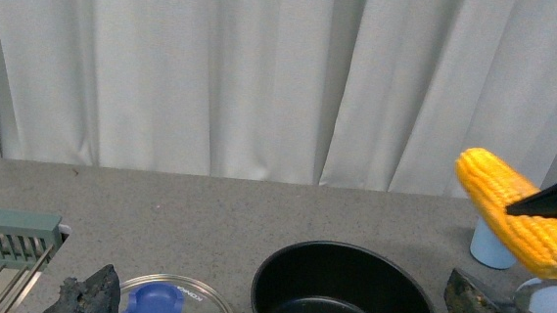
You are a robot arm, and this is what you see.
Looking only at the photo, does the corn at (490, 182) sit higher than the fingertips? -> Yes.
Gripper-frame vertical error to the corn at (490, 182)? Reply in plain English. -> The TCP, moving up or down in the gripper frame to center on the corn at (490, 182), needs to go 81 mm down.
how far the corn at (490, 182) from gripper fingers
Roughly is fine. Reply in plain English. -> The corn at (490, 182) sits 312 mm from the gripper's fingertips.
